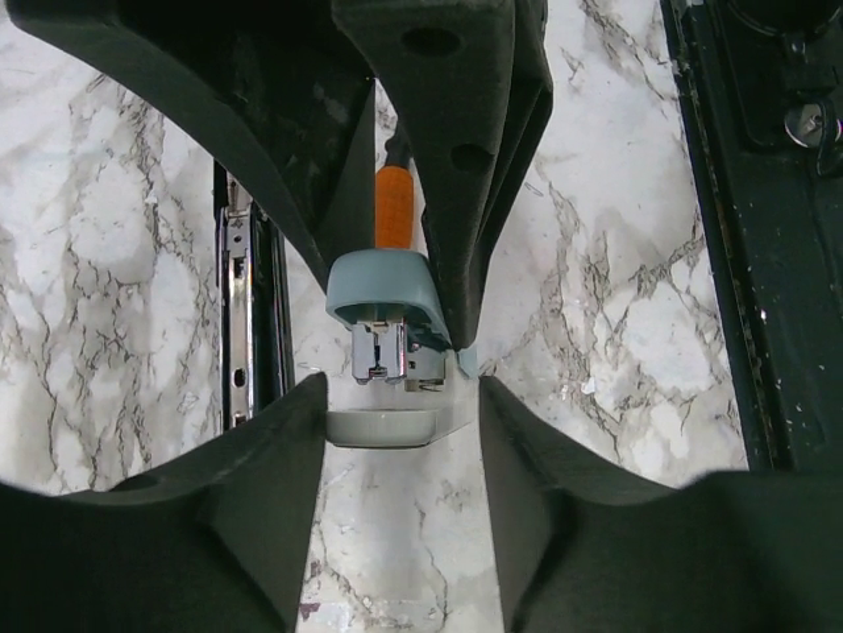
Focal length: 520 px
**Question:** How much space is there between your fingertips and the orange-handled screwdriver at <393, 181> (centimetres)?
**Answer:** Around 15.2 cm to the orange-handled screwdriver at <393, 181>.

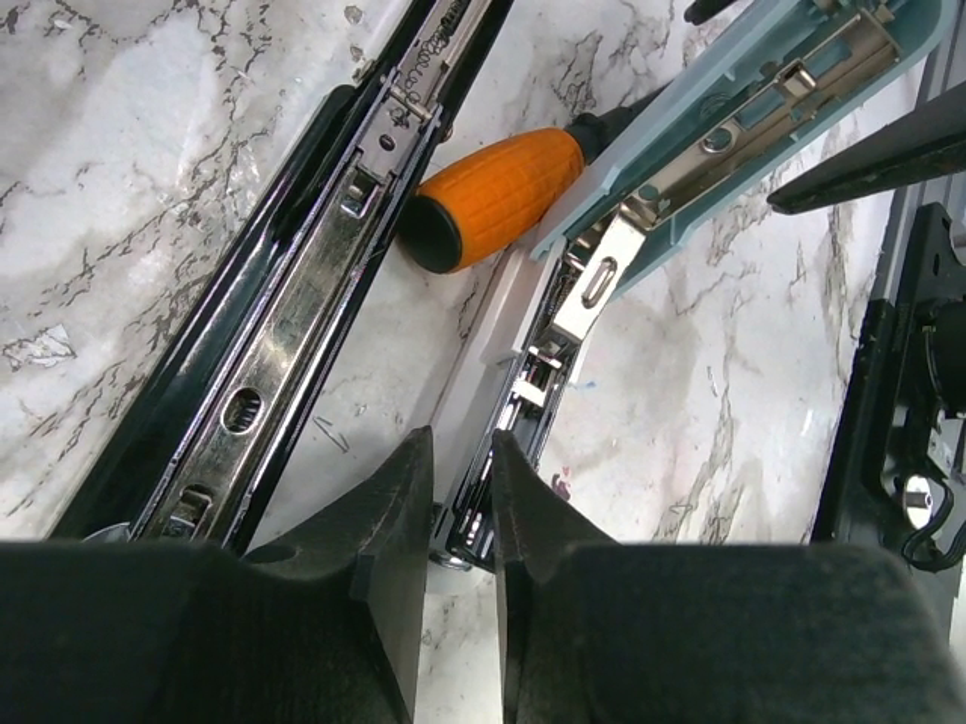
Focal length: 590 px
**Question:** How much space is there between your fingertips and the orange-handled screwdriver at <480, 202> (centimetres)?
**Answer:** Around 6.2 cm to the orange-handled screwdriver at <480, 202>.

